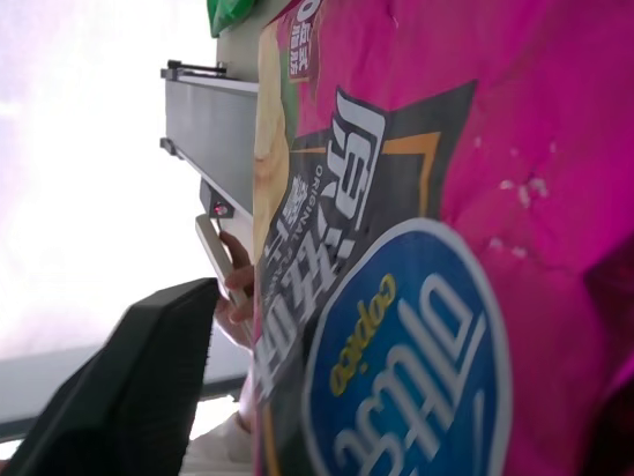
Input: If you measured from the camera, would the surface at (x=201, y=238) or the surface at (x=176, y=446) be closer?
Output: the surface at (x=176, y=446)
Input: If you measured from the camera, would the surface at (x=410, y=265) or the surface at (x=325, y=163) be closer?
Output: the surface at (x=410, y=265)
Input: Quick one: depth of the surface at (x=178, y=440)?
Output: about 3.0 in
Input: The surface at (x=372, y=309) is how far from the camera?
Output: about 3.4 in
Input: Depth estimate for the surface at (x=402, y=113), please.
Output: about 3.6 in
